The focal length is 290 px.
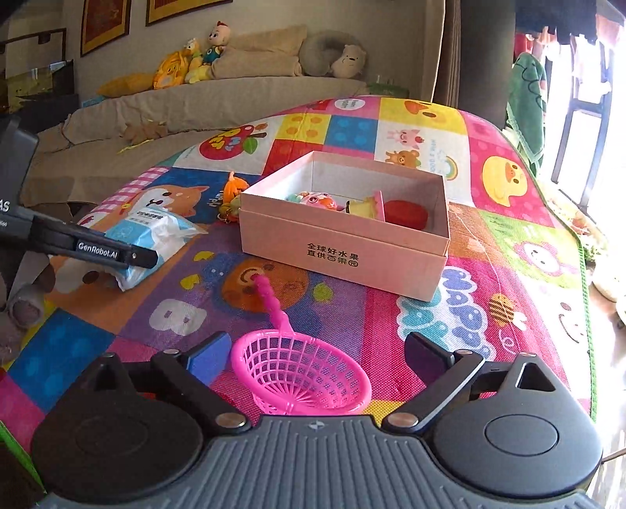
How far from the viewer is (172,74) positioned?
4.272 feet

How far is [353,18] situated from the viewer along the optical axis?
3.402ft

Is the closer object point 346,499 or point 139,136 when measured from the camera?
point 346,499

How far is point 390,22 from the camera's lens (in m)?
1.006

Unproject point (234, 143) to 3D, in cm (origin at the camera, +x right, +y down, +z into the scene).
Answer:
(-16.5, -24.6, 54.0)

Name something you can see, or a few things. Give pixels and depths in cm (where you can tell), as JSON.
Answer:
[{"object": "pink pig toy", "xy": [313, 199]}, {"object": "pink toy basket", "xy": [301, 376]}, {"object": "pink box", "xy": [344, 250], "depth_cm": 25.7}, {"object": "yellow toy", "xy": [363, 206], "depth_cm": 32.2}]

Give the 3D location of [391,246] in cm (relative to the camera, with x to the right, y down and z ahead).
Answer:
(6.2, -1.6, 23.8)

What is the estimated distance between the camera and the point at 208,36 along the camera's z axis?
3.941ft

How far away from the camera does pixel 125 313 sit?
22.0cm

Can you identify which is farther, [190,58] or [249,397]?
[190,58]

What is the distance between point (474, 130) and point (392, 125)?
0.643ft

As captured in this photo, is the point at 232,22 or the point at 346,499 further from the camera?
the point at 232,22

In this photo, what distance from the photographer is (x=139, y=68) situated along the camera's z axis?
1.363 m

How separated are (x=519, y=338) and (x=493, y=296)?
59mm

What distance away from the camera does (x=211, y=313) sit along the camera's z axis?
23.3 cm

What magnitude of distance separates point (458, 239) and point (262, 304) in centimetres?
27.0

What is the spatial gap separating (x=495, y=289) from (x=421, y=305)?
9.9 centimetres

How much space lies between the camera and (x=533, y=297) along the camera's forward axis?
10.72 inches
